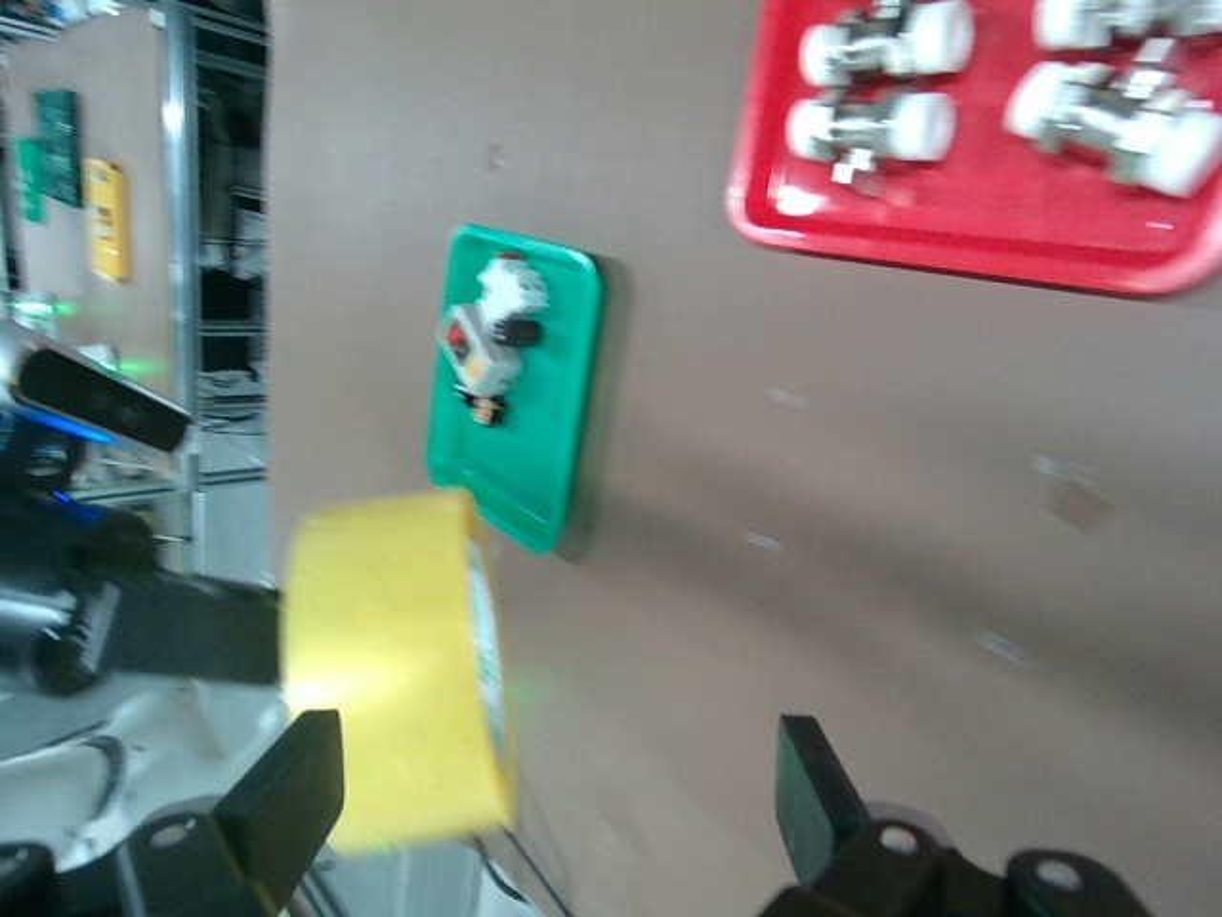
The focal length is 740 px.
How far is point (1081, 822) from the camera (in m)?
0.487
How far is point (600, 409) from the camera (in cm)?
77.3
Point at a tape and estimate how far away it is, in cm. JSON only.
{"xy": [388, 629], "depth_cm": 19.6}
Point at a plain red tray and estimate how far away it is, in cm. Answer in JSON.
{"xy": [1012, 211], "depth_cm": 47.6}
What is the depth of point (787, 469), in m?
0.620
